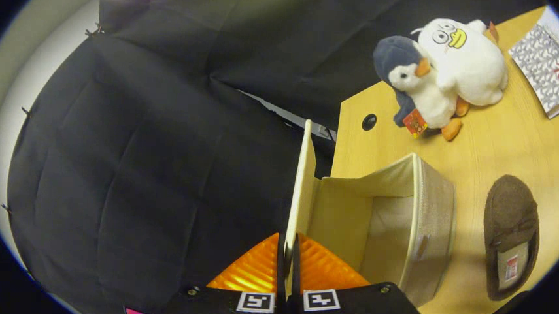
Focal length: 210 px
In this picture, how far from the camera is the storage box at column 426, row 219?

It's 7.5 in away.

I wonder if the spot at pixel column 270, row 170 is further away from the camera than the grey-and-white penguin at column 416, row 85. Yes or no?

yes

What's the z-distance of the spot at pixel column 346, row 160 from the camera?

The depth is 24.7 in.

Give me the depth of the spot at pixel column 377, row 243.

The camera is 15.0 in from the spot at pixel column 377, row 243.

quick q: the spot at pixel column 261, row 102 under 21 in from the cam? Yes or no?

no

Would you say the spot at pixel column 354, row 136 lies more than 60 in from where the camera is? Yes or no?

no

